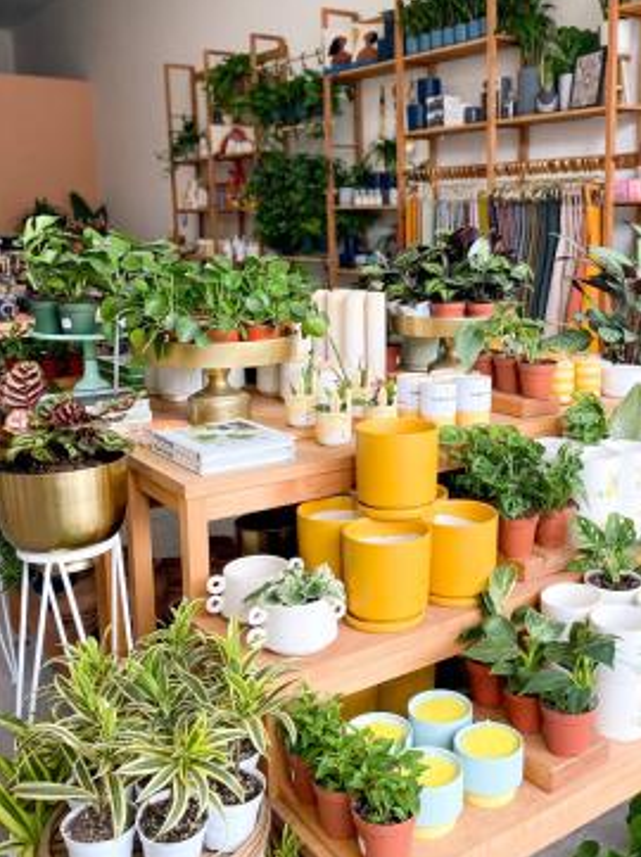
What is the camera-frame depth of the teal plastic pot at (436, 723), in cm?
163.6
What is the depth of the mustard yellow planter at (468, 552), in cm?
176.6
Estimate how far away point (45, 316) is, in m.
2.934
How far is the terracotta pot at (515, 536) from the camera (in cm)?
189.3
